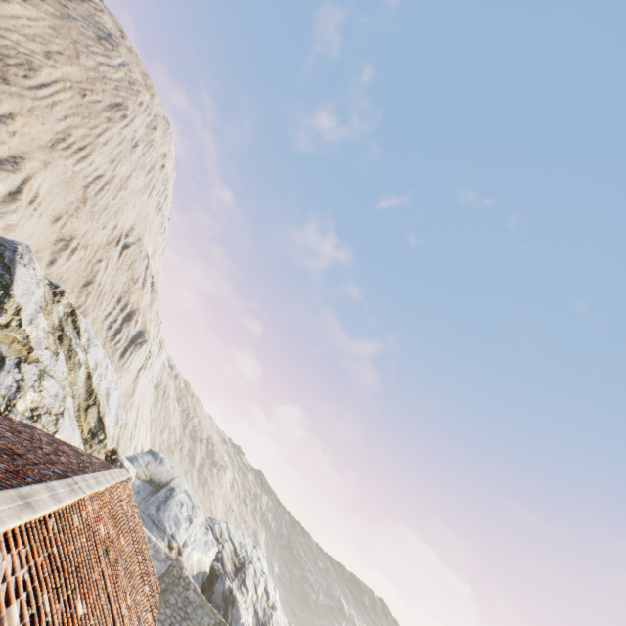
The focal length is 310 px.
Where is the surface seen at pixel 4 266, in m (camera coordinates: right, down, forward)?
(-13.59, -2.05, 13.78)

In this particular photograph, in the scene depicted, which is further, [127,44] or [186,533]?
[127,44]

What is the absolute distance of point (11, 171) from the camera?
2783cm

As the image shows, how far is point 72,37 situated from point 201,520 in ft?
203

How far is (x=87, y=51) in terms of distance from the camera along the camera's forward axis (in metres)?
45.3

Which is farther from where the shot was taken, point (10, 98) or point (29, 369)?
point (10, 98)

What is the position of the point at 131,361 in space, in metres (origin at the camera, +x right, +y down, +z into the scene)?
(-24.58, 6.56, 42.41)

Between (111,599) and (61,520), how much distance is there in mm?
2391

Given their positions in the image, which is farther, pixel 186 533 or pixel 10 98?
pixel 10 98

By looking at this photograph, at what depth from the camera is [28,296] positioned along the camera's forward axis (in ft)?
46.6

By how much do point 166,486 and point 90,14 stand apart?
72.5m

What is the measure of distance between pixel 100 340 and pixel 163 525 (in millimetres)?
26086

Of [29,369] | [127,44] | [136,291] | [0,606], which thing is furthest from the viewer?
[127,44]

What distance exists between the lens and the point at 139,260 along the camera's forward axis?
52.0m

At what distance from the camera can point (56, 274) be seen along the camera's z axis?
32750mm

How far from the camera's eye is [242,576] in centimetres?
2542

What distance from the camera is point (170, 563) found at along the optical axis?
17.8m

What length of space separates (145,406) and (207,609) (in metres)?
37.1

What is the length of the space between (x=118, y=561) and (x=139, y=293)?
163ft

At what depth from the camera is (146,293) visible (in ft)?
173

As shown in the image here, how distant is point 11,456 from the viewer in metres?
5.84

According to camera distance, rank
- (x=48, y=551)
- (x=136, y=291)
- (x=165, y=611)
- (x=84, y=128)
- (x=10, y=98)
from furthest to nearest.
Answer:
(x=136, y=291) → (x=84, y=128) → (x=10, y=98) → (x=165, y=611) → (x=48, y=551)

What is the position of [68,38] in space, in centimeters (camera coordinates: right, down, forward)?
(-3253, -3657, 4172)
